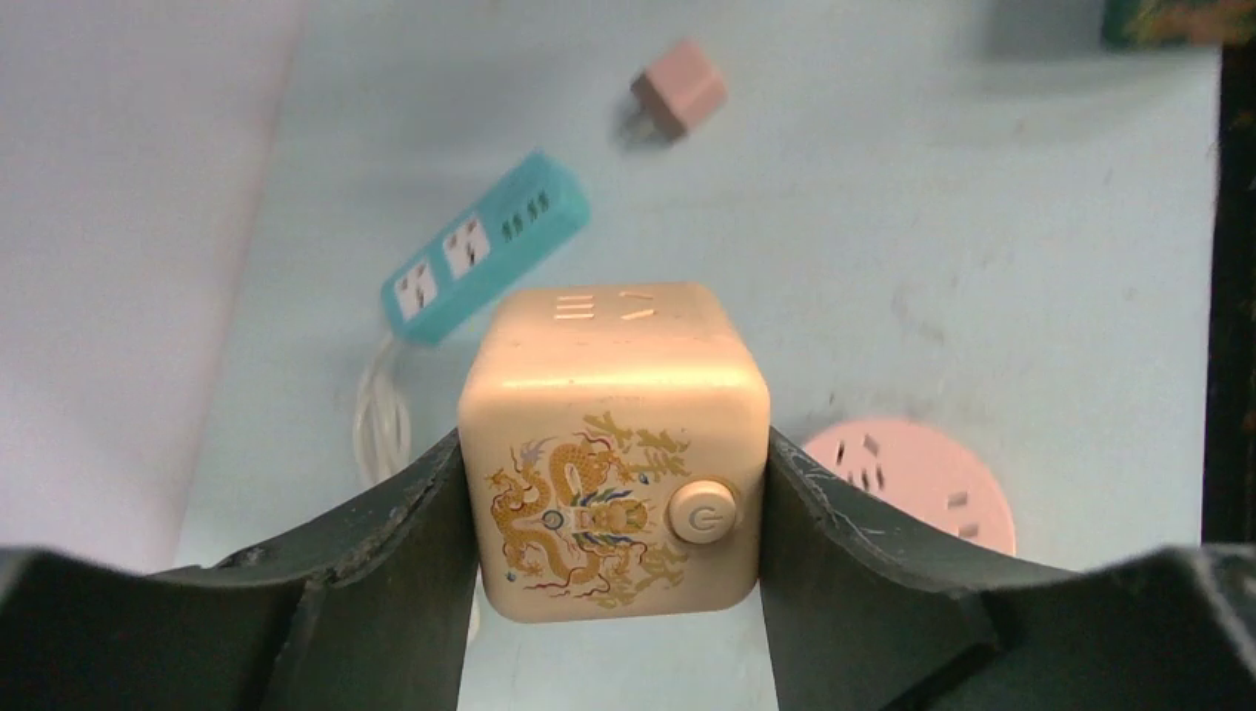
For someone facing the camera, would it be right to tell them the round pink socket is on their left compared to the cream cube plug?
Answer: Yes
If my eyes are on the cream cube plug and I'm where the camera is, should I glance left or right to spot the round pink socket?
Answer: Right
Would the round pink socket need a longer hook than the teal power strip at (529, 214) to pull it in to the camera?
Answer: No
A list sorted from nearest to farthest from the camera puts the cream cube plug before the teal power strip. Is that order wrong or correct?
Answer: Correct
